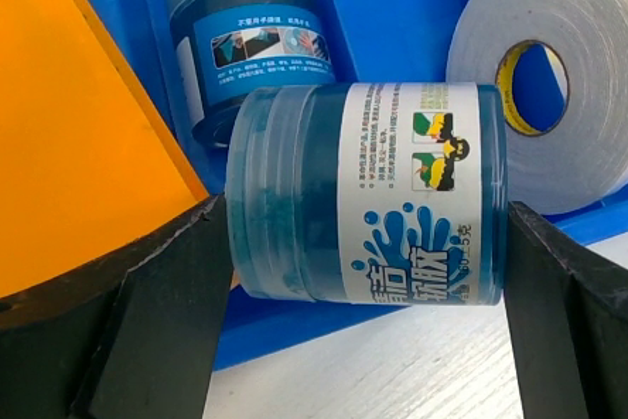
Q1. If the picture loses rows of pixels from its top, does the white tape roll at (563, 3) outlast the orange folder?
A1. No.

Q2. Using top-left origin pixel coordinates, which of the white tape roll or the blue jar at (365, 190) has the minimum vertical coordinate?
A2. The white tape roll.

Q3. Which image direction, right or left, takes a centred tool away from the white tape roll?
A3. Left.

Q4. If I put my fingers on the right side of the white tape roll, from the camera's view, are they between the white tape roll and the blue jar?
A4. No.

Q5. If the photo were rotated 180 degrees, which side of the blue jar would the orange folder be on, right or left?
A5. Right.

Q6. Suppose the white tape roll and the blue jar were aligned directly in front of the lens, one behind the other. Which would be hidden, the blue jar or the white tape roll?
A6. The white tape roll.

